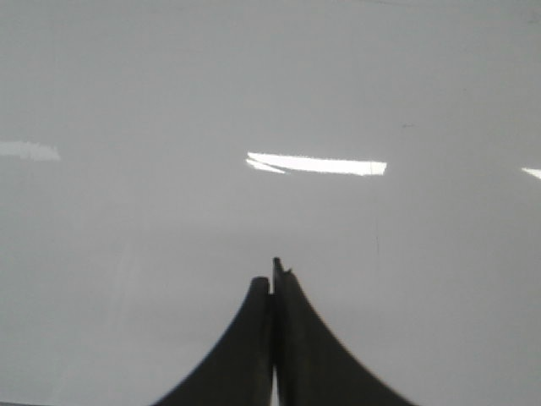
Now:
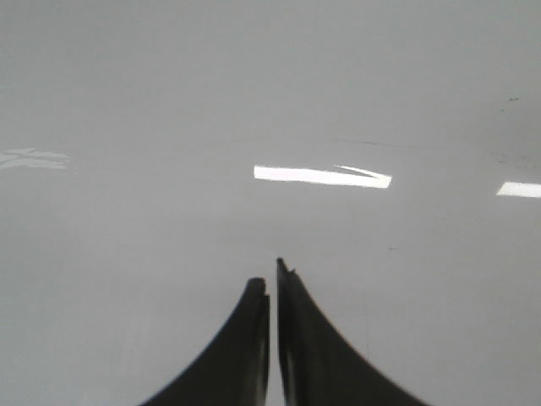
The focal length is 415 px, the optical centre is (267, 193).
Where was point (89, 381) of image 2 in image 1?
[56, 289]
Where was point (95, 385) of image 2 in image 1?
[64, 293]
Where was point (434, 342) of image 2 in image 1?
[454, 235]
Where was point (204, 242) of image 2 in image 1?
[189, 125]
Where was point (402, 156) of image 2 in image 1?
[418, 19]
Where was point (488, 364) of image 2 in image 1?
[517, 258]
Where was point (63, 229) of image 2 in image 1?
[24, 113]
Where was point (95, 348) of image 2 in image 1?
[63, 251]
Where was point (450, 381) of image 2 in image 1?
[473, 278]
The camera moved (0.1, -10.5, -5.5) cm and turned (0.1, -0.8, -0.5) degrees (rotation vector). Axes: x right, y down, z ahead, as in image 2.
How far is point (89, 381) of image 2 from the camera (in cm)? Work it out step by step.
Match in image 1: (56, 289)
Lens distortion: small
Corrected for the turn = (56, 289) rotated by (-0.1, 0.8, 0.5) degrees = (62, 287)
Disparity in y = 287 - 381 = -94 px
Pixels from centre = 287 - 193 = 94 px
Depth = (focal length · move down - pixels from centre · move ahead) / disparity = (415 · (-10.5) - 94 · (-5.5)) / (-94) = (-4357.5 - (-517)) / (-94) = -3840.5 / (-94) = 40.9 cm
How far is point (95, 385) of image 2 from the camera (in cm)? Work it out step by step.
Match in image 1: (64, 293)
Lens distortion: small
Corrected for the turn = (64, 293) rotated by (-0.1, 0.8, 0.5) degrees = (70, 291)
Disparity in y = 291 - 385 = -94 px
Pixels from centre = 291 - 193 = 98 px
Depth = (focal length · move down - pixels from centre · move ahead) / disparity = (415 · (-10.5) - 98 · (-5.5)) / (-94) = (-4357.5 - (-539)) / (-94) = -3818.5 / (-94) = 40.6 cm
